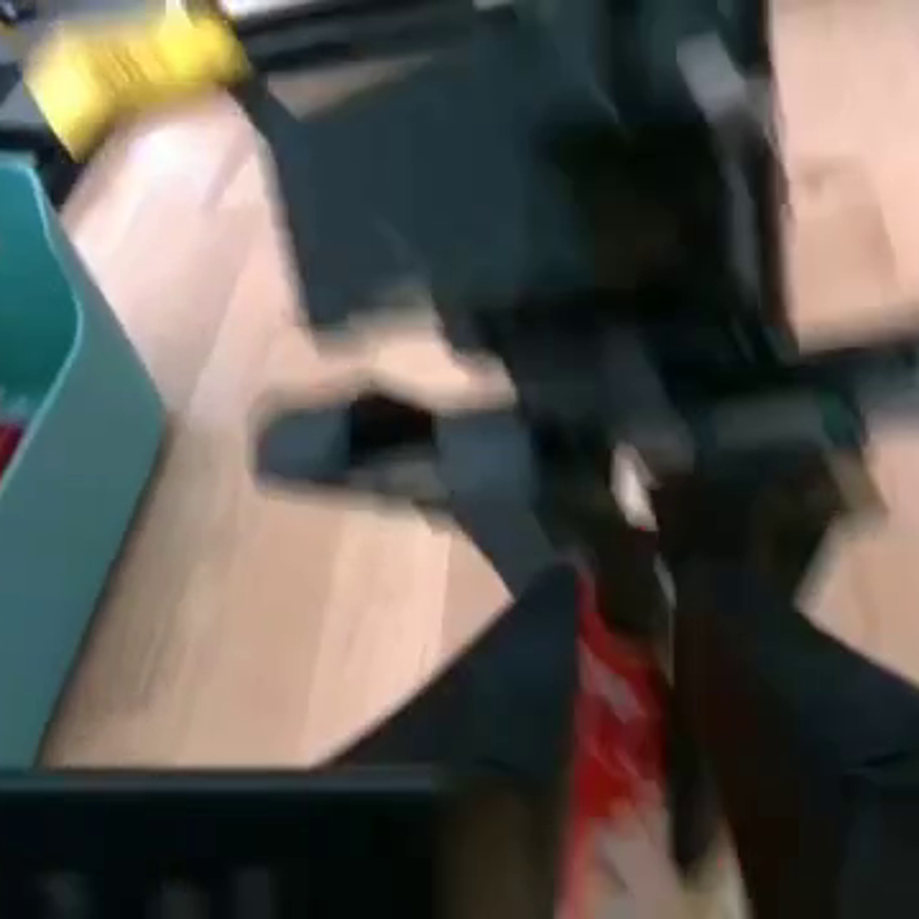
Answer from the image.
the bag seen at x=616, y=728 separation from fingertips:
4.9 cm
